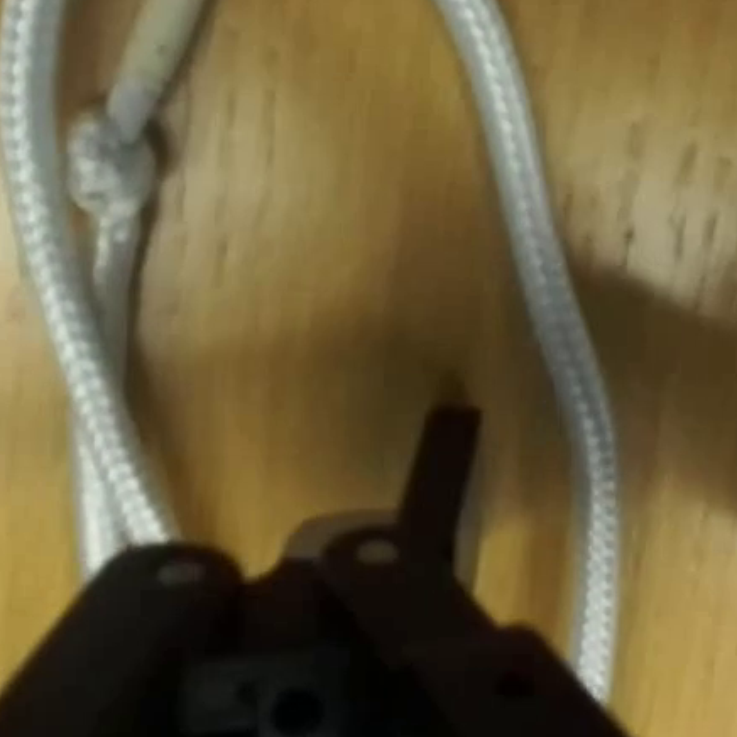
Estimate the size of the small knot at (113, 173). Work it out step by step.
Actual span ≈ 1.1 cm
Edges: (113, 127), (113, 220)
Apparent span = 220 - 127 = 93 px
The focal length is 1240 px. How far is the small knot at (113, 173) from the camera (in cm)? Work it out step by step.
Distance from the camera = focal length × actual span / apparent span = 1240 × 1.1 / 93 = 14.7 cm
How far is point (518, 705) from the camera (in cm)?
9.3
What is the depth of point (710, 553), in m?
0.176
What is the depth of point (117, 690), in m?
0.101
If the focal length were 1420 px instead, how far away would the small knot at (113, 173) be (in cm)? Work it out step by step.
Distance from the camera = focal length × actual span / apparent span = 1420 × 1.1 / 93 = 16.8 cm
